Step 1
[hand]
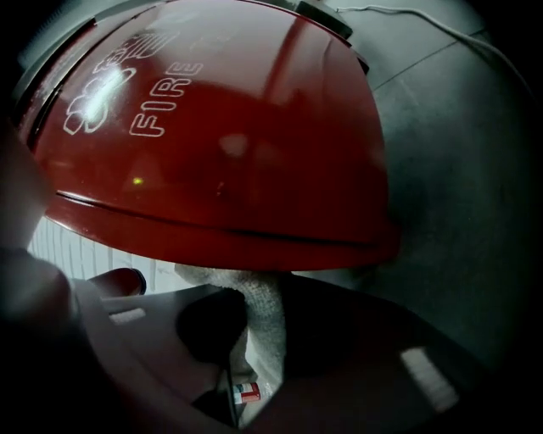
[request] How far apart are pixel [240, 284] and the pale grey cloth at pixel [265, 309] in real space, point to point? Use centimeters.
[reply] 2.6 cm.
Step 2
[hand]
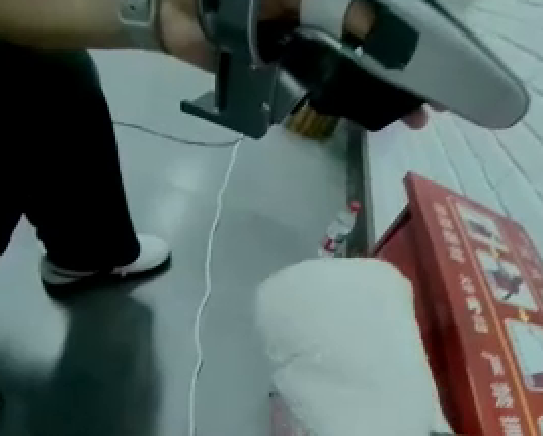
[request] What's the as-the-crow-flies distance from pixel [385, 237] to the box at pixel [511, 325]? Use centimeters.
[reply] 20.2 cm.
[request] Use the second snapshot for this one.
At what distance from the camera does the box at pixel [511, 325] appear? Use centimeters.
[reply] 16.8 cm.
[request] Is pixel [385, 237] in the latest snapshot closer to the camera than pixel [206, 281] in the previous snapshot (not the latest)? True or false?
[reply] False.
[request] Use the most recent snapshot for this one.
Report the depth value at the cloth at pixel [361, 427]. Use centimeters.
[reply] 7.4 cm.
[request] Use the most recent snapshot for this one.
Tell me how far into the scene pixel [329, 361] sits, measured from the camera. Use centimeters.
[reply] 8.4 cm.
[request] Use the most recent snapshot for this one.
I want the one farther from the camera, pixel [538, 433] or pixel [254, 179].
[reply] Pixel [254, 179].
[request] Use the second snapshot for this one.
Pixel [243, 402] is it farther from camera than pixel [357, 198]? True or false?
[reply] False.
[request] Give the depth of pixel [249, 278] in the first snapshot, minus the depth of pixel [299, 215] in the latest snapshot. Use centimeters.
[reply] -103.9 cm.
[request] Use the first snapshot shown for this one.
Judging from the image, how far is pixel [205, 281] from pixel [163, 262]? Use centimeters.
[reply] 23.6 cm.
